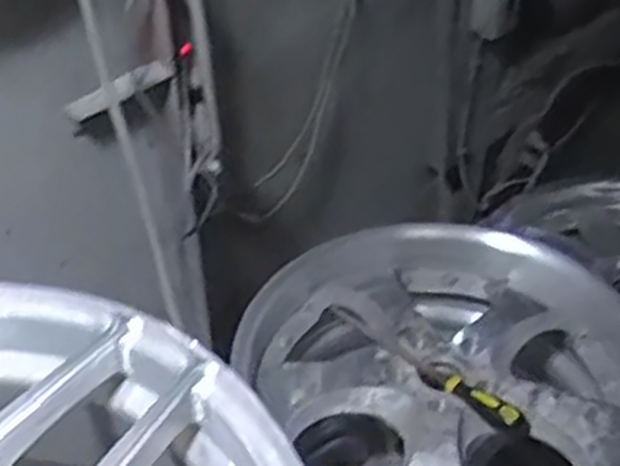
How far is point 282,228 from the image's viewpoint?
46.27 inches

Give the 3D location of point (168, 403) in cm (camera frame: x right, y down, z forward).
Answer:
(-9.1, 11.0, 55.4)

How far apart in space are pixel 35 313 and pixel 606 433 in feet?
2.032

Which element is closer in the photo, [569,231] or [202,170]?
[202,170]

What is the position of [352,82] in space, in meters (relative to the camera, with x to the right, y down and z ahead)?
(0.052, -0.190, 1.179)

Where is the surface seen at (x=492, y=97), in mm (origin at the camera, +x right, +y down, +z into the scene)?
(269, -197, 1380)

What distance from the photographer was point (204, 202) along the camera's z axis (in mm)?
986

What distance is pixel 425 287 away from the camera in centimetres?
118.5

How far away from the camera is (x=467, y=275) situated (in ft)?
3.788

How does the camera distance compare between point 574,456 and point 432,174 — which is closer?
point 574,456

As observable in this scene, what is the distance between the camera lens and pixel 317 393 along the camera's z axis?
0.970m

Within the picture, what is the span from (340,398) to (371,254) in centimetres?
22.4

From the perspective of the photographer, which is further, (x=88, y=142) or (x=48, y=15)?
(x=88, y=142)

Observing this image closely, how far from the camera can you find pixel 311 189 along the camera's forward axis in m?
1.187

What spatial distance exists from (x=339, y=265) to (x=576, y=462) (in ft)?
1.217

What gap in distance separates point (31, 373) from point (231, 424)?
6.96 inches

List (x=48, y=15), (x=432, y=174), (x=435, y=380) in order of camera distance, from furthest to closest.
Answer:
(x=432, y=174) > (x=435, y=380) > (x=48, y=15)

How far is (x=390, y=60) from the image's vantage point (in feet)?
3.921

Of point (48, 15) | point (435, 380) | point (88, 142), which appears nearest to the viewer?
point (48, 15)

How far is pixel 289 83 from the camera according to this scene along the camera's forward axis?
1126 mm

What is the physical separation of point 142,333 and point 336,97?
0.638 meters

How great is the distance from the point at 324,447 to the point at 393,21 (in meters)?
0.584

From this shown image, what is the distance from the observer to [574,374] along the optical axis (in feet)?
3.626
